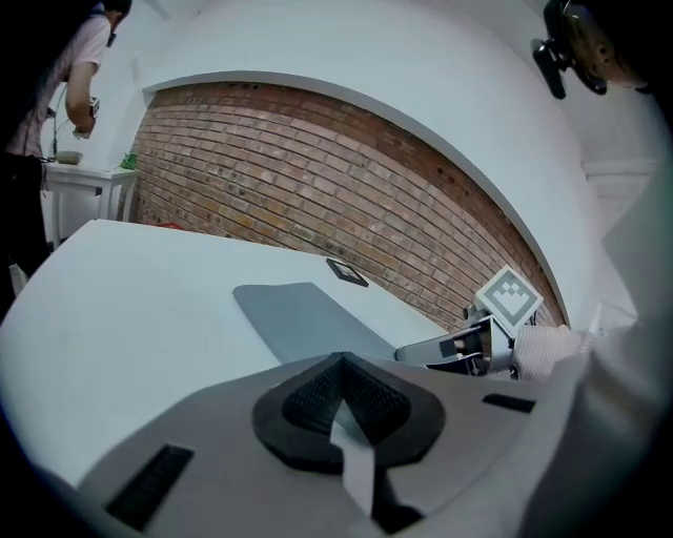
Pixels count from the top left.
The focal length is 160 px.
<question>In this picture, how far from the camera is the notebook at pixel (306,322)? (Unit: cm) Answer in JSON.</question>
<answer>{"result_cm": 21.2}</answer>
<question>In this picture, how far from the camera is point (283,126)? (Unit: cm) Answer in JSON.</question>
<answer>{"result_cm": 57.9}</answer>
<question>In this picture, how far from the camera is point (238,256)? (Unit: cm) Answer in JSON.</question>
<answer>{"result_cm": 29.0}</answer>
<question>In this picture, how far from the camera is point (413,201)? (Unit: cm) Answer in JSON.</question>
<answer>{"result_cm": 66.9}</answer>
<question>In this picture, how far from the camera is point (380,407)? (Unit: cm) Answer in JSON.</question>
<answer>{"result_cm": 6.8}</answer>
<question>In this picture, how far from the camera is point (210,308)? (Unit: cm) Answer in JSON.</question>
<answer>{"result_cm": 15.0}</answer>
